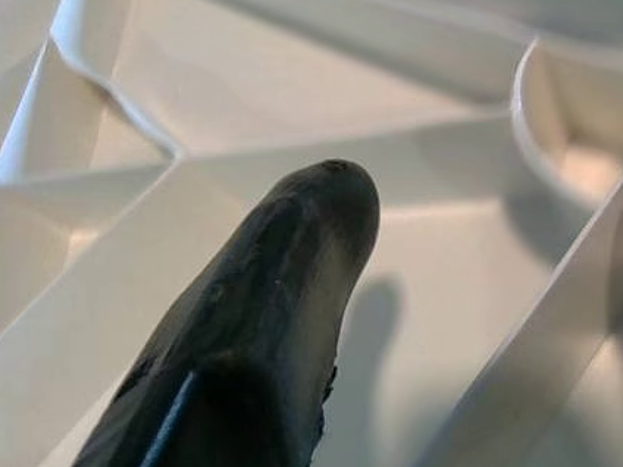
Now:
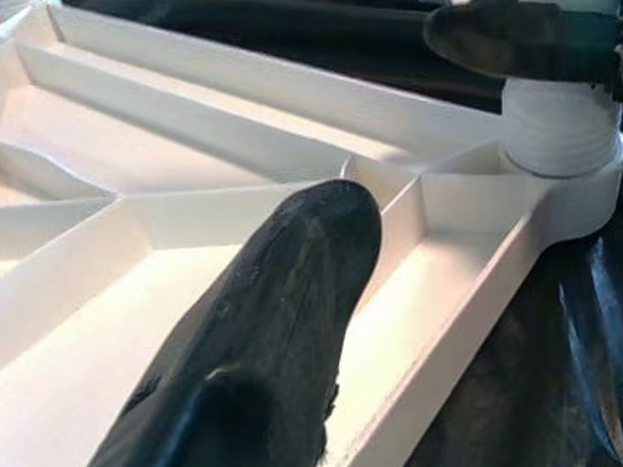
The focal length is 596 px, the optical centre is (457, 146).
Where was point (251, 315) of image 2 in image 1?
on the gripper
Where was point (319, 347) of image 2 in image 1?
on the gripper
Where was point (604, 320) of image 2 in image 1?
out of view
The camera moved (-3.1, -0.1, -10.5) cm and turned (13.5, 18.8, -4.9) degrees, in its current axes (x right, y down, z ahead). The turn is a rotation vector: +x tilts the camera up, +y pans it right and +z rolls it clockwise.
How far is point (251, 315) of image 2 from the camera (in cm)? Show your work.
Same point in image 1: it moves with the camera, so can't triangulate
Estimated depth ≈ 6.5 cm
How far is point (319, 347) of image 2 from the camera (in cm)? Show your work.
Same point in image 1: it moves with the camera, so can't triangulate
Estimated depth ≈ 7.6 cm
